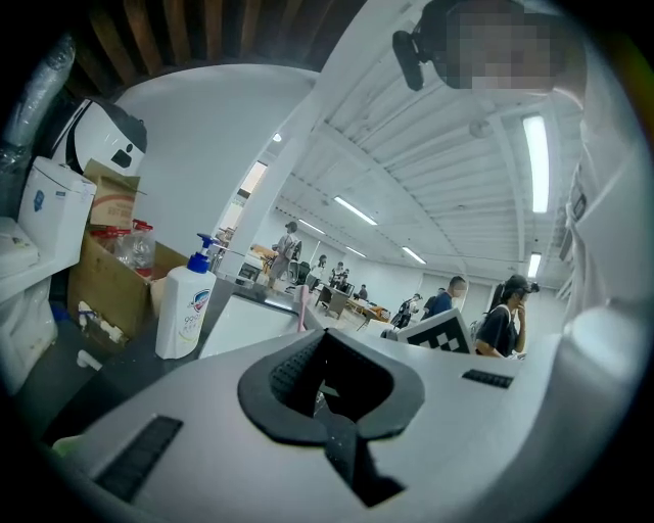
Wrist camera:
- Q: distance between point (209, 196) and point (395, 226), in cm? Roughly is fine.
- 361 cm
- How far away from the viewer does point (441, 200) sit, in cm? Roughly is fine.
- 208 cm
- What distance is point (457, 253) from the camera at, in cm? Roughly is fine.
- 324 cm
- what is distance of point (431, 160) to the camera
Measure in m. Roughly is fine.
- 1.54 m
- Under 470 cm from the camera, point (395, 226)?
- yes
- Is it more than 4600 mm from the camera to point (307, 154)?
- no
